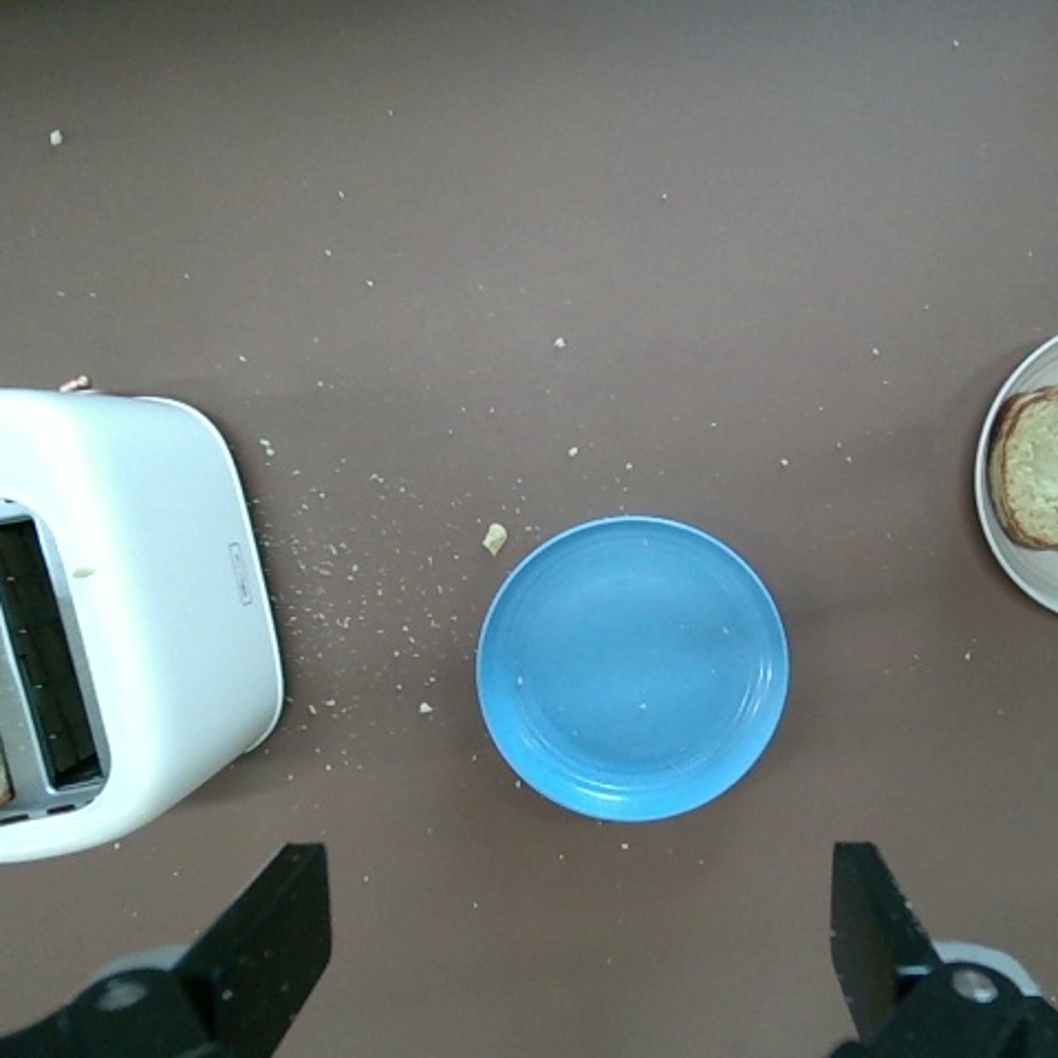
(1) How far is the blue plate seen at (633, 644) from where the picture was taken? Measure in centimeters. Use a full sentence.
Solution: From the lens, the blue plate seen at (633, 644) is about 55.8 cm away.
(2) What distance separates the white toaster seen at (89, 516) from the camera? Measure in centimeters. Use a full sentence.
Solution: From the viewpoint of this photo, the white toaster seen at (89, 516) is 38.6 cm away.
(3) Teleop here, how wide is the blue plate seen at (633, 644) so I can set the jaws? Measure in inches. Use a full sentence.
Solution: Side to side, the width of the blue plate seen at (633, 644) is about 7.7 in.
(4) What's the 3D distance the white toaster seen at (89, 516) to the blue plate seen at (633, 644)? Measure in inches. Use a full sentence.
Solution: The distance from the white toaster seen at (89, 516) to the blue plate seen at (633, 644) is 12.3 in.
